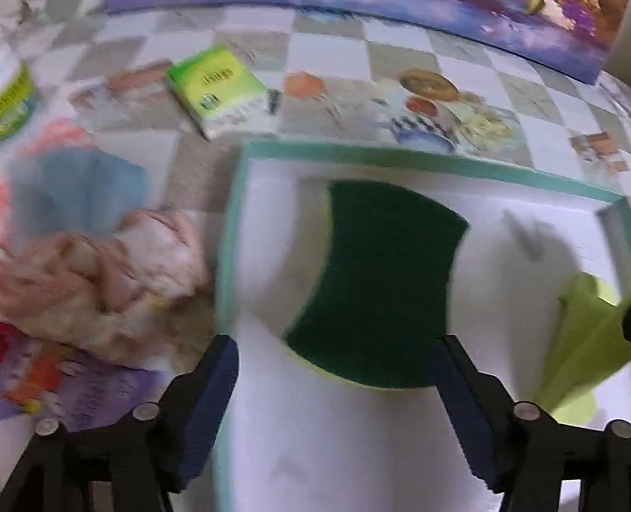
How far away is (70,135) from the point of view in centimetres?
16.3

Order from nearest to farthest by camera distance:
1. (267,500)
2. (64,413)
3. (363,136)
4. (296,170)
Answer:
(64,413), (267,500), (296,170), (363,136)

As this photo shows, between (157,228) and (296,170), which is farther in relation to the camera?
(296,170)

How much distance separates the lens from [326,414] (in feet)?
0.52

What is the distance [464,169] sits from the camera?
19.9 cm

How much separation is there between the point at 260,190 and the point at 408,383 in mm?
128

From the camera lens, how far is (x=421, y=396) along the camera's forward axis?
0.17 meters

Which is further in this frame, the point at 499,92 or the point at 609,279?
the point at 499,92

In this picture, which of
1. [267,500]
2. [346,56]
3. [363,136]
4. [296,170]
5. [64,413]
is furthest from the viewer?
[346,56]

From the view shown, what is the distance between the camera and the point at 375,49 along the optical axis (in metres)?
0.27

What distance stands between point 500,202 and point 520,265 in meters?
0.05

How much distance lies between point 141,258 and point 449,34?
1.169ft

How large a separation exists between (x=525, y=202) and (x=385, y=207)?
0.416 ft

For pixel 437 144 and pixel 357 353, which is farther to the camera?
pixel 437 144

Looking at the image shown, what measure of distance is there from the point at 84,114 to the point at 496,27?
40.4cm

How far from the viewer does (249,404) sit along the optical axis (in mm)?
156

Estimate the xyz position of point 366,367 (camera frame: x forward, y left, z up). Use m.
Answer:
(0.140, -0.021, -0.045)

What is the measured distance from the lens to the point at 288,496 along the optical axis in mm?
140

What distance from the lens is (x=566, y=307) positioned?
0.18 meters

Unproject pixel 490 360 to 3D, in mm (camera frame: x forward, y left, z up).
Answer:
(175, -96, -58)

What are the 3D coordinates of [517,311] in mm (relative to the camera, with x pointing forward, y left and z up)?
(188, -121, -34)

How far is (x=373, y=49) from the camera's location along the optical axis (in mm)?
270

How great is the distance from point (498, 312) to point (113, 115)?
0.952 ft
